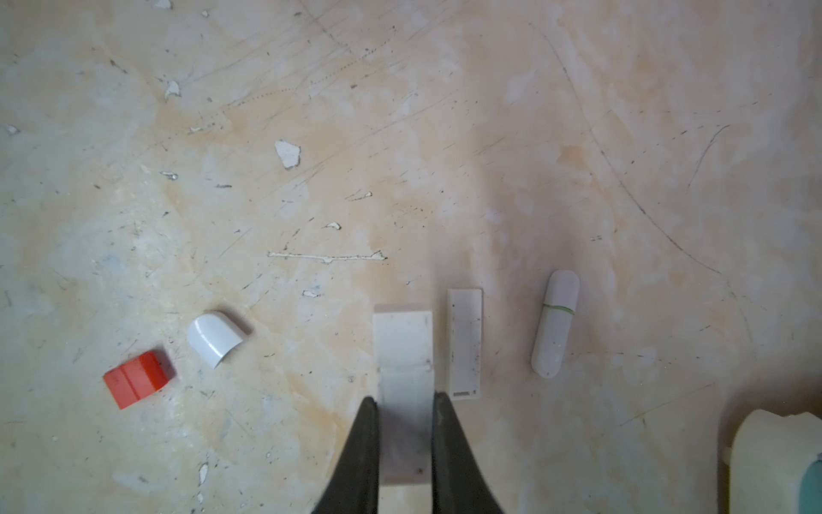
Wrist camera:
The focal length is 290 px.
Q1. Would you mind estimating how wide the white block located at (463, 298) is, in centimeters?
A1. 1.8 cm.

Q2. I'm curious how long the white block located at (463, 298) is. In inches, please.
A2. 2.2 in.

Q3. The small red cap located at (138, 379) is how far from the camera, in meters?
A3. 0.124 m.

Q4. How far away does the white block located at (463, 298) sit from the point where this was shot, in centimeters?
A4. 15.7 cm.

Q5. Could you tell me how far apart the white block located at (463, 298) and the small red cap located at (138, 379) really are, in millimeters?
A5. 154 mm.

